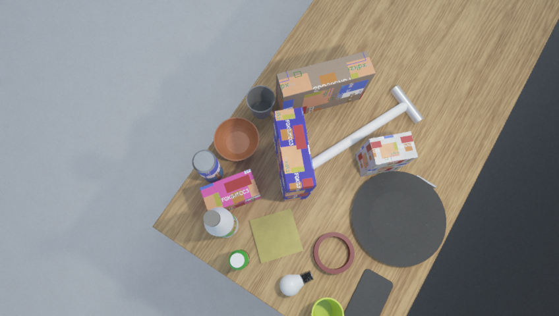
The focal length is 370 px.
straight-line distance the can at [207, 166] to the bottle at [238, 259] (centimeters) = 21
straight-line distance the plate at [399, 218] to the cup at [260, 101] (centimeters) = 46
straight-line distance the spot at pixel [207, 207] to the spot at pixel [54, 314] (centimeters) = 115
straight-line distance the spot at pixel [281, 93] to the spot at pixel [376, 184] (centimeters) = 33
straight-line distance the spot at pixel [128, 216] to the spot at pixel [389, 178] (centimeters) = 118
